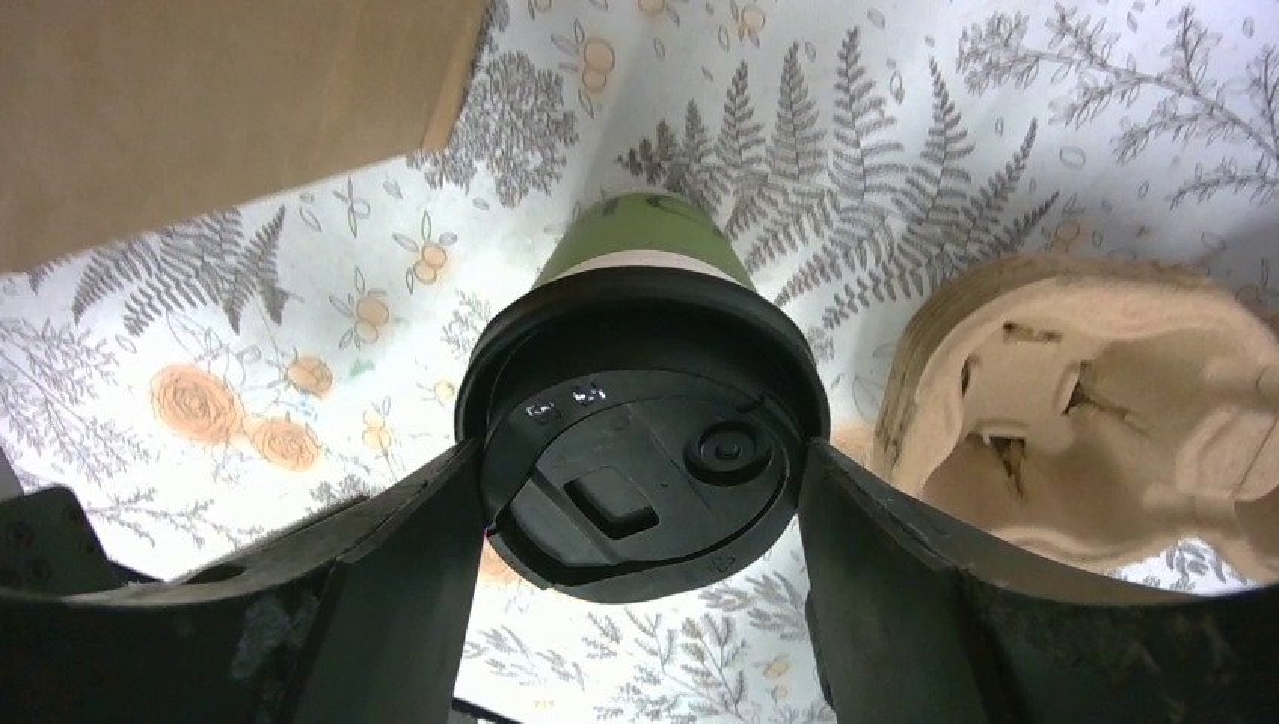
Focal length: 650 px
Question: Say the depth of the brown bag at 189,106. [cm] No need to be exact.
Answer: about 10 cm

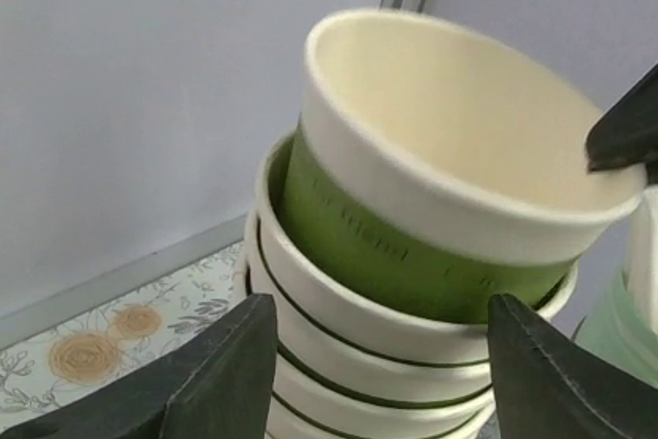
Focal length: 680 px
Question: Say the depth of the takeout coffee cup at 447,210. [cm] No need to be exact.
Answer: about 13 cm

